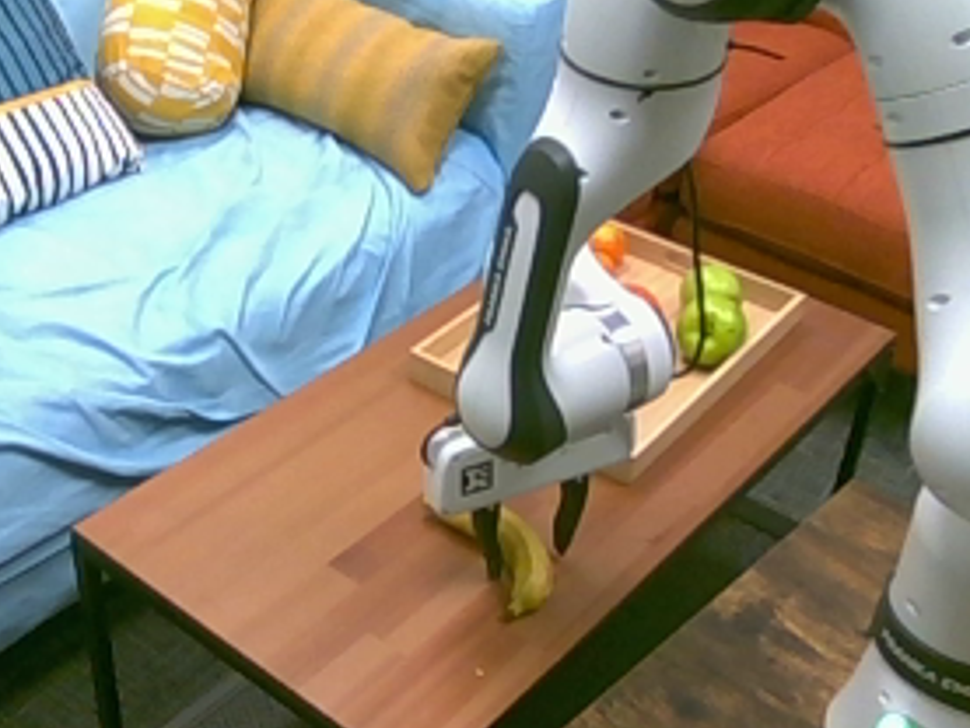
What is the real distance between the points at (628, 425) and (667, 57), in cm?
42.2
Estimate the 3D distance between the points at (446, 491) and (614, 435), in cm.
16.8
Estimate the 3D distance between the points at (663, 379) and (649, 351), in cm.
3.3
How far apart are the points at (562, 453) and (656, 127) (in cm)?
25.2
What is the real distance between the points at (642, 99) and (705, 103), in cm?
4.8
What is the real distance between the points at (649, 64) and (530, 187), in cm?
11.8
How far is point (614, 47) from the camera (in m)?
0.916
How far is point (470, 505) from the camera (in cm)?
122.1
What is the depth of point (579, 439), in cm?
103.0
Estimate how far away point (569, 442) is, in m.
1.027
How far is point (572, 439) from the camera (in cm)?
102.5
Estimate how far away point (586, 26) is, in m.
0.932
